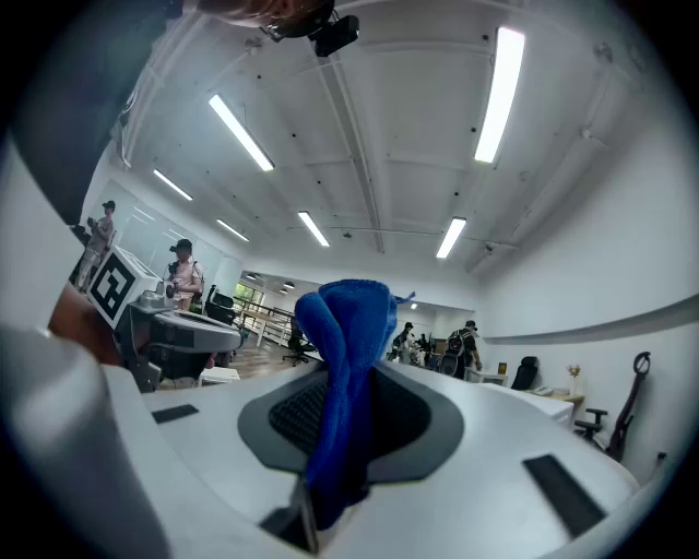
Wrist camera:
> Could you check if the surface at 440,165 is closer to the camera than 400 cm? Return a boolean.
true
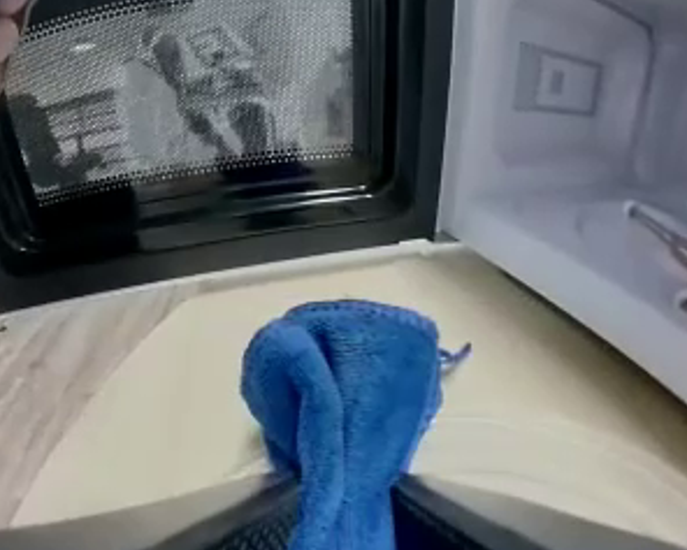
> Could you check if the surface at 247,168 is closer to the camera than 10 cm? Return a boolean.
false
